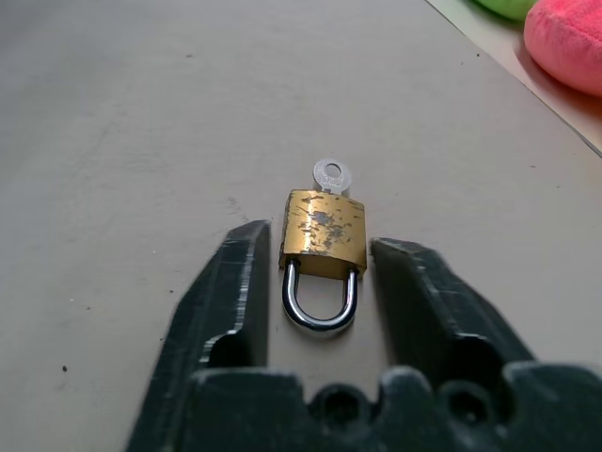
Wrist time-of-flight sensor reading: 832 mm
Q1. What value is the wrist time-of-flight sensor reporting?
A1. 832 mm

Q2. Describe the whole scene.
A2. A worn brass padlock with a silvery key in it lies on a pale grey surface, between the dark fingers of a gripper. In the top right corner, a fuzzy pink object and part of a green one rest on a whitish area.

Q3. I need to know: is the silvery metal key at pixel (332, 176) over 6 centimetres from the camera?
A3. yes

Q4. Need depth of the padlock at pixel (322, 233) from the camera. No need to be exact. Write numbers in words.
A4. eleven centimetres

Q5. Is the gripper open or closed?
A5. The gripper is open, with its fingers on either side of the padlock.

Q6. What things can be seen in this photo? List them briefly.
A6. Padlock, key, gripper, pale surface, pink and green soft objects

